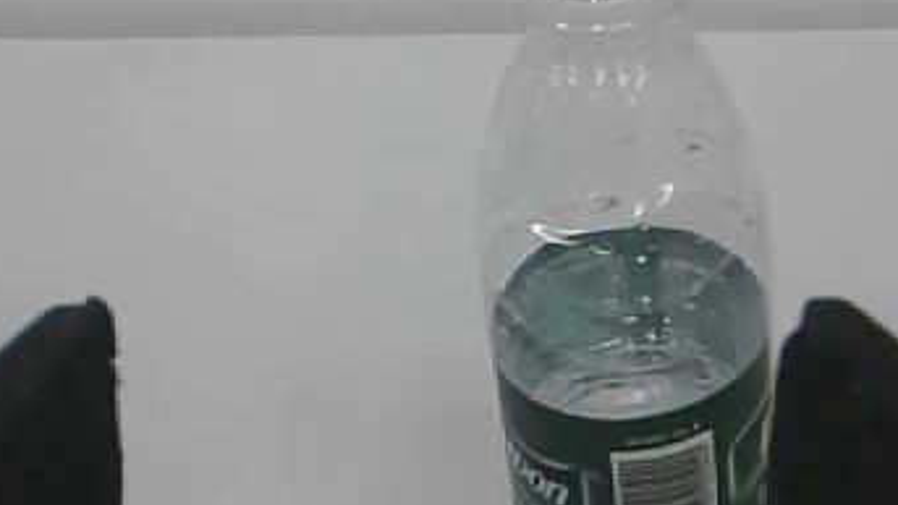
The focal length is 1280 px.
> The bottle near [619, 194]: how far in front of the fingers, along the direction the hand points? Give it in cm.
10.8 cm forward.
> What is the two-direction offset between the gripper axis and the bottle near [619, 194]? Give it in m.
The gripper should go 0.036 m right and 0.045 m down.
